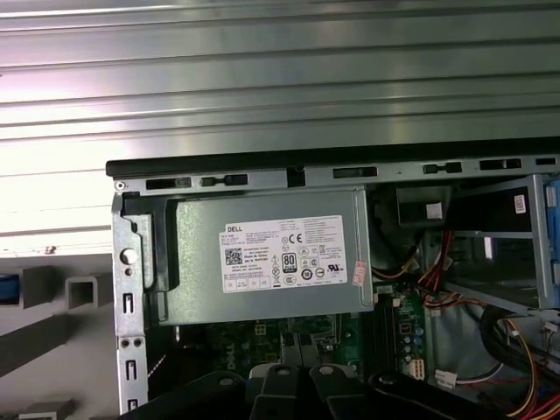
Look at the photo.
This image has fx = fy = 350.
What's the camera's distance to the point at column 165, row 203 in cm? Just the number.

20.7

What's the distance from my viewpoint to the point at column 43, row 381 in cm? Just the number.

35.4

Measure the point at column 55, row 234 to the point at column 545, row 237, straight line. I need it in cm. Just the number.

43.5

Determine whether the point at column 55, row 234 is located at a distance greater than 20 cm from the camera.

yes

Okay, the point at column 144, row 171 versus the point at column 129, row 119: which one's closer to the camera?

point at column 144, row 171

